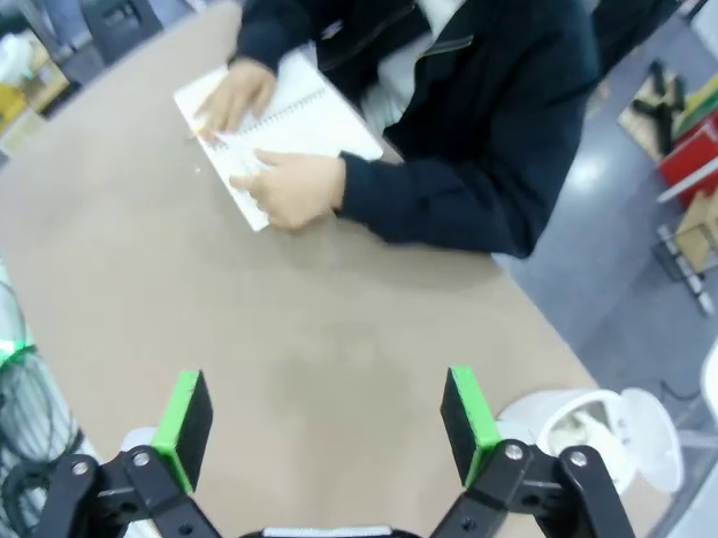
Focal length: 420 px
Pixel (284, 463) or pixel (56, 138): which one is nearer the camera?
pixel (284, 463)
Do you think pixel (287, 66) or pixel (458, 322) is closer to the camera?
pixel (458, 322)
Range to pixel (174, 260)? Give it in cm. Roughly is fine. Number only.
53
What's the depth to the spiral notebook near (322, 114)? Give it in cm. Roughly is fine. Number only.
59
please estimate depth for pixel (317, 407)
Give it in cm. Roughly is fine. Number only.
49
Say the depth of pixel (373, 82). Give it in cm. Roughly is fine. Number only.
78
